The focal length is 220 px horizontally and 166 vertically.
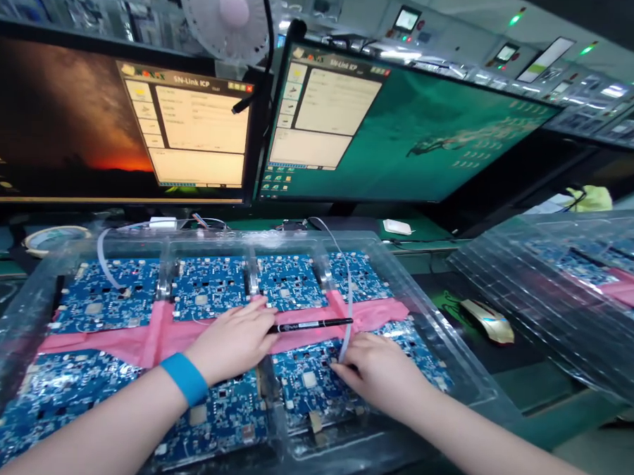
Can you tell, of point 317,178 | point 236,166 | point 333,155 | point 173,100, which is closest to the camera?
point 173,100

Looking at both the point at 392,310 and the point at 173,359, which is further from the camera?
the point at 392,310

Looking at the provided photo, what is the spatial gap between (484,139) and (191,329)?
0.70 meters

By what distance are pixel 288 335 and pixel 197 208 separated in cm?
43.7

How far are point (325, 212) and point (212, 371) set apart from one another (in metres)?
0.56

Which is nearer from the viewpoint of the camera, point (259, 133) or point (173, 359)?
point (173, 359)

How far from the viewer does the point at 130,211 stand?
0.42 m

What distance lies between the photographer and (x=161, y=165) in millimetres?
339

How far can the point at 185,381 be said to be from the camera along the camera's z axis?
0.585 ft

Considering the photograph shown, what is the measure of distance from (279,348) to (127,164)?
0.43m

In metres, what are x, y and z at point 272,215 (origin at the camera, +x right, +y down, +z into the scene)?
(-0.124, -0.080, 0.597)

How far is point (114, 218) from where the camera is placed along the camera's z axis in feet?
1.46

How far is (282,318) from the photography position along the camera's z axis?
33.0 cm

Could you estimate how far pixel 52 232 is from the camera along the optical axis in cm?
36.6

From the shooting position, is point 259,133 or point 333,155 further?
point 333,155

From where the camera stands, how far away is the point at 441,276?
614 millimetres

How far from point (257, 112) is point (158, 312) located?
0.40 metres

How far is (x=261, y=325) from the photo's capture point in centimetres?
25.5

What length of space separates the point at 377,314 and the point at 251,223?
1.303ft

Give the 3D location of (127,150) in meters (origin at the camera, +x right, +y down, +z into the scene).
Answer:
(-0.280, -0.171, 0.300)

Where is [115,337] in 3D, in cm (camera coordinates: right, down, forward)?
(-25.6, 16.8, 24.5)

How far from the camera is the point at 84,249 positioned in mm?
305

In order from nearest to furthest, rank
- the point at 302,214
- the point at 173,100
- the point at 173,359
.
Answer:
the point at 173,359
the point at 173,100
the point at 302,214
